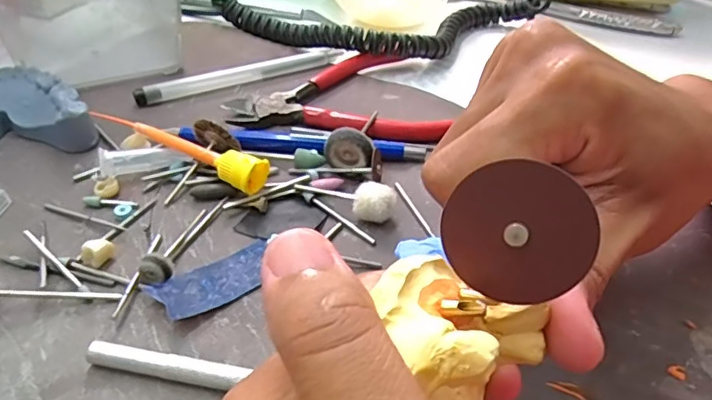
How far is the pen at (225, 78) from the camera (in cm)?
31.5
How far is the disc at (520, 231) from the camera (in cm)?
11.7
